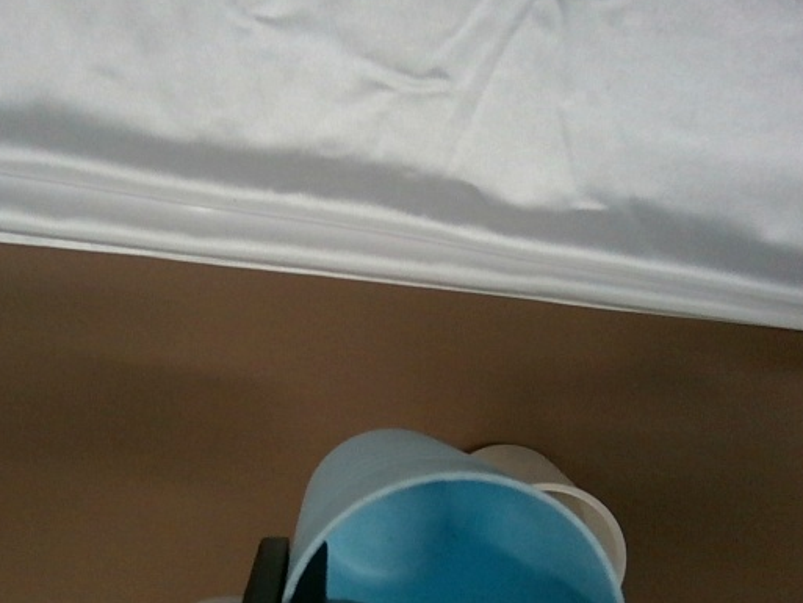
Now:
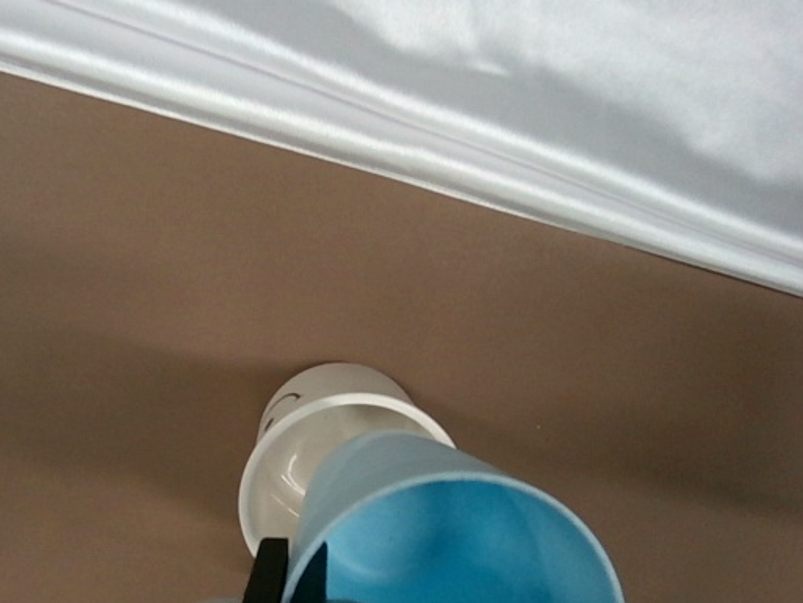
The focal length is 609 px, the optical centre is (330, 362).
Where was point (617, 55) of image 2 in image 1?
[693, 178]
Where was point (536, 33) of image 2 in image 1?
[623, 173]
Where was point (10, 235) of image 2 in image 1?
[232, 382]
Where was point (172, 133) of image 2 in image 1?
[347, 291]
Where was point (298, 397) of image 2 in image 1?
hidden
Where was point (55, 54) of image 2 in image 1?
[257, 247]
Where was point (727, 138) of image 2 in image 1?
[796, 227]
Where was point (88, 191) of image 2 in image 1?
[288, 342]
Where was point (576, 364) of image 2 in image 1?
[689, 422]
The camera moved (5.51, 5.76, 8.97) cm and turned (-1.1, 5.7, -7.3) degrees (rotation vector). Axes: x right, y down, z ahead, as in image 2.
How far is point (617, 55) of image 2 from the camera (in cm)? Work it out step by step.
Same point in image 1: (693, 178)
Lens distortion: small
Corrected for the turn = (693, 178) rotated by (1.1, -5.7, 7.3) degrees = (637, 217)
Disparity in y = 217 - 55 = 162 px
Pixels from centre = 217 - 362 = -145 px
Depth = (focal length * move down - pixels from centre * move ahead) / disparity = (609 * 5.76 - (-145) * 8.97) / 162 = (3507.84 - (-1300.65)) / 162 = 4808.49 / 162 = 29.7 cm
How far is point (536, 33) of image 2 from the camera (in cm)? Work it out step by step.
Same point in image 1: (623, 173)
Lens distortion: small
Corrected for the turn = (623, 173) rotated by (1.1, -5.7, 7.3) degrees = (574, 202)
Disparity in y = 202 - 33 = 169 px
Pixels from centre = 202 - 362 = -160 px
Depth = (focal length * move down - pixels from centre * move ahead) / disparity = (609 * 5.76 - (-160) * 8.97) / 169 = (3507.84 - (-1435.2)) / 169 = 4943.04 / 169 = 29.2 cm
